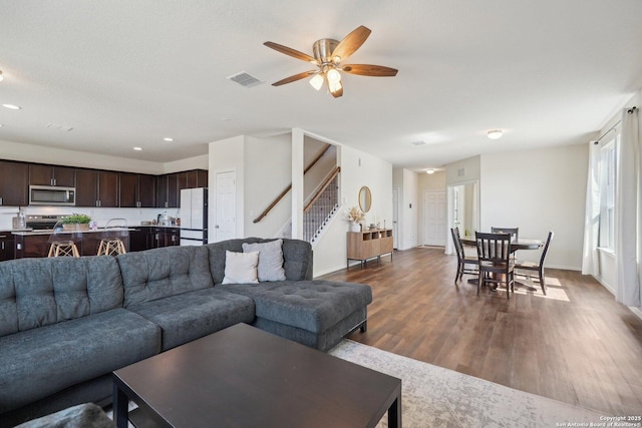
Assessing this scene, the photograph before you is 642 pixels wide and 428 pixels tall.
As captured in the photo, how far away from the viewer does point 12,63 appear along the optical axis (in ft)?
9.20

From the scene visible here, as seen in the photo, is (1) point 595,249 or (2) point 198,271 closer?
(2) point 198,271

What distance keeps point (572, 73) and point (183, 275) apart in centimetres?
451

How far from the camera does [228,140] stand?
583 centimetres

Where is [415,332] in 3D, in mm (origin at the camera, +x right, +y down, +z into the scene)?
(978, 1221, 3004)

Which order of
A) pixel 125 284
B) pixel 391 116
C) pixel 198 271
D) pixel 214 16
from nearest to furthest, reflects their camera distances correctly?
pixel 214 16 < pixel 125 284 < pixel 198 271 < pixel 391 116

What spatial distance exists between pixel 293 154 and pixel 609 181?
5.36 meters

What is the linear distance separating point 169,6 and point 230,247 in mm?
2309

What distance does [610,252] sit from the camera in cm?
470

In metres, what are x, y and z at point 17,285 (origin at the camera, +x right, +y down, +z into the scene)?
(-2.11, 0.49, 2.02)

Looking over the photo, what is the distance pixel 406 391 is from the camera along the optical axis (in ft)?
6.63

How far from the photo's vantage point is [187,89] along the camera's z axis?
11.2 feet

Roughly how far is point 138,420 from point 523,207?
25.6 ft

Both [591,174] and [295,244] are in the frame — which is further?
[591,174]

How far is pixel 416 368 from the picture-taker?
231 centimetres

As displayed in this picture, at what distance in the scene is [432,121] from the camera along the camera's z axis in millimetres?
4633

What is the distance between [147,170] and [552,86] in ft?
29.8

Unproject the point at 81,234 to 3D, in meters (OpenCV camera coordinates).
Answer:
(-4.39, 0.37, 5.35)

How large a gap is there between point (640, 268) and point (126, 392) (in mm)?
4959

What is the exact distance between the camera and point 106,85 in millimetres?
3297

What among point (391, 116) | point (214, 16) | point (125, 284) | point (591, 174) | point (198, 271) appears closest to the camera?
point (214, 16)

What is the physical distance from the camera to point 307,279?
3.41 m
